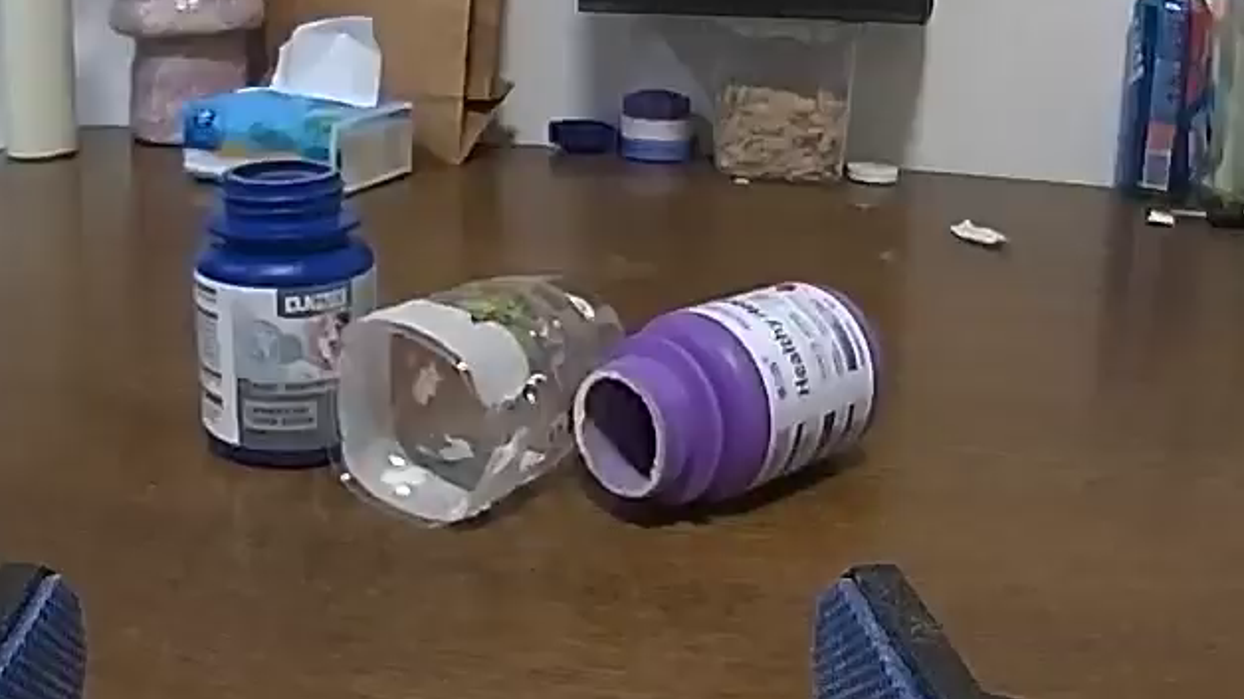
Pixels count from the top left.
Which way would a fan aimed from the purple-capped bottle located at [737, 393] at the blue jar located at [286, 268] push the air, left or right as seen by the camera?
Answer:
Left.
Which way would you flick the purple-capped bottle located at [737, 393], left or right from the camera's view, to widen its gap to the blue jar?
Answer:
Right.
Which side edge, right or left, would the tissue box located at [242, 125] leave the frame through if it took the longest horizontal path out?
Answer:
Right.
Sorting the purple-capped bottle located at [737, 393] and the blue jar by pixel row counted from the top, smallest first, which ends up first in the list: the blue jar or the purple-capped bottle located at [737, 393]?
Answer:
The blue jar.
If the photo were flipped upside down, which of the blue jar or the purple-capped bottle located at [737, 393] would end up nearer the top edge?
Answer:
The purple-capped bottle.
